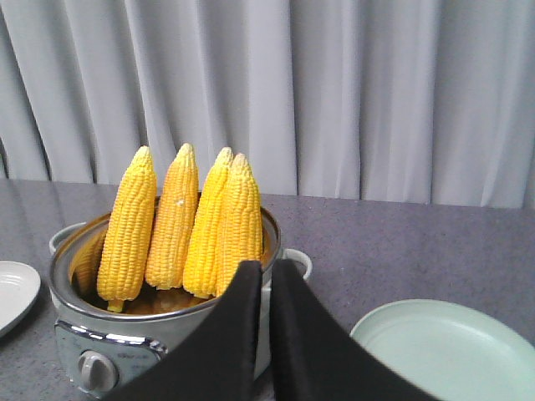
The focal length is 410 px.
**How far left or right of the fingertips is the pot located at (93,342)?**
14.3 cm left to line up with the pot located at (93,342).

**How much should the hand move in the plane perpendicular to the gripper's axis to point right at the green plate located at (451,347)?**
I'd say 20.3 cm right and 25.5 cm down.

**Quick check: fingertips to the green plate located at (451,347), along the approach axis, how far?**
25.6 cm ahead.

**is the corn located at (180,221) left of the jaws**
Yes.

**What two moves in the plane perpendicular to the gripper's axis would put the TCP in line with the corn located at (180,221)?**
In the end effector's frame, pointing the fingers straight at the corn located at (180,221) calls for a shift of 9.8 cm left and 14.3 cm down.

